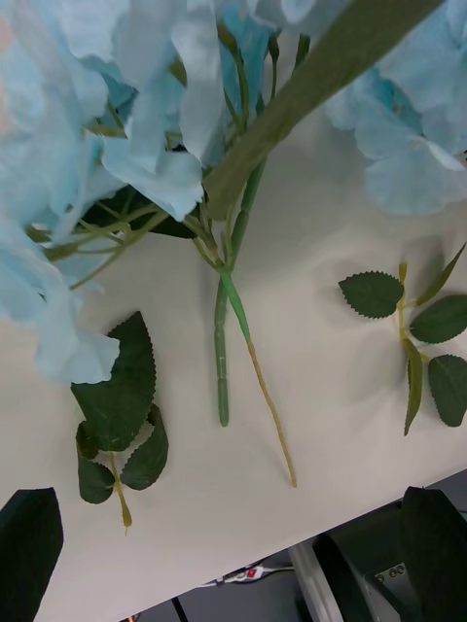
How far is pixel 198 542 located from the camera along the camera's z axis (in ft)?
0.843

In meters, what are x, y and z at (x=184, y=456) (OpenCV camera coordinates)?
(-0.029, 0.091, 0.238)

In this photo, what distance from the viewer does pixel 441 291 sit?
256 millimetres

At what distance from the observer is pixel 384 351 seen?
256 millimetres

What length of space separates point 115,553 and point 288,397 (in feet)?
0.493

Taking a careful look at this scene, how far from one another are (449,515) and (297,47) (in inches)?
8.41

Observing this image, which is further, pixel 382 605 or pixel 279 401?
pixel 382 605

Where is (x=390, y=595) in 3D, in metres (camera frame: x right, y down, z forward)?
(0.150, 0.269, 0.356)

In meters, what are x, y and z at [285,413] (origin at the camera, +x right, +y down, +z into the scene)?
(0.035, 0.067, 0.249)

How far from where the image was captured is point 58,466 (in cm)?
21.9

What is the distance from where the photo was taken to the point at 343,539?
0.464 metres

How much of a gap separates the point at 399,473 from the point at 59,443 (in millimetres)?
242

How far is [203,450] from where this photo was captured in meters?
0.240

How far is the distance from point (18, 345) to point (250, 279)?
0.129 m

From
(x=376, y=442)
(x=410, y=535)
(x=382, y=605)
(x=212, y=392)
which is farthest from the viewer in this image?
(x=382, y=605)

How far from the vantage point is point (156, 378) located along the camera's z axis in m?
0.221

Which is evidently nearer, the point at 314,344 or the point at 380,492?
the point at 314,344

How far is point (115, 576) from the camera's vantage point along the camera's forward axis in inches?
9.73

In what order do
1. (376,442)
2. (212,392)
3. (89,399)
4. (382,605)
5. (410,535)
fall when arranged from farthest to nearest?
1. (382,605)
2. (376,442)
3. (212,392)
4. (89,399)
5. (410,535)

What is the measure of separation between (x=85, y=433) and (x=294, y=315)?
0.136m

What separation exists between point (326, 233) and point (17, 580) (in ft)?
0.672

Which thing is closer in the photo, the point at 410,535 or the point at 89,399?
the point at 410,535

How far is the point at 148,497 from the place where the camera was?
23.9 centimetres
